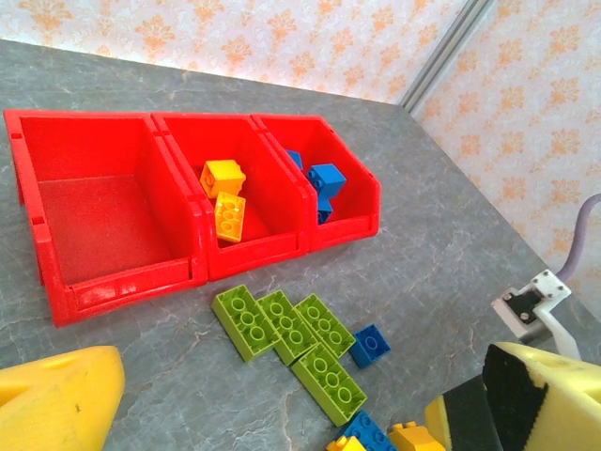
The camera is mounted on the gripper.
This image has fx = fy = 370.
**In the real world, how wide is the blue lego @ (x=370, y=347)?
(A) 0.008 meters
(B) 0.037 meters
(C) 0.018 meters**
B

